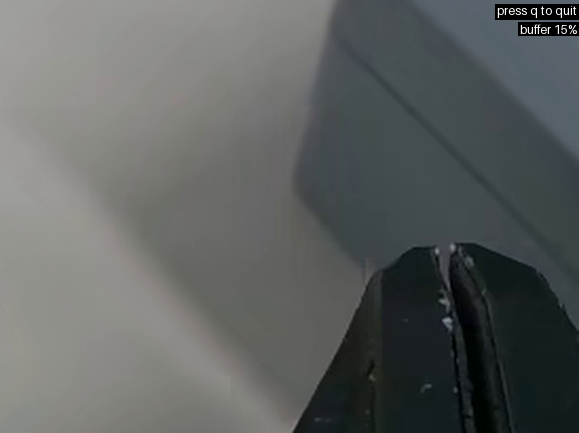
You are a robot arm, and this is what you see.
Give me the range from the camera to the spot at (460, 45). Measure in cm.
~10.3 cm.
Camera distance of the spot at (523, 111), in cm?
~10.0 cm.
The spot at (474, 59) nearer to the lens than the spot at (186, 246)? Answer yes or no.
Yes.
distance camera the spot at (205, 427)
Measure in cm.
~13.2 cm.
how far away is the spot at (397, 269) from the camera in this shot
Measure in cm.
~9.4 cm.
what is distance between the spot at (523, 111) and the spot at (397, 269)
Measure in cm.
~2.6 cm.
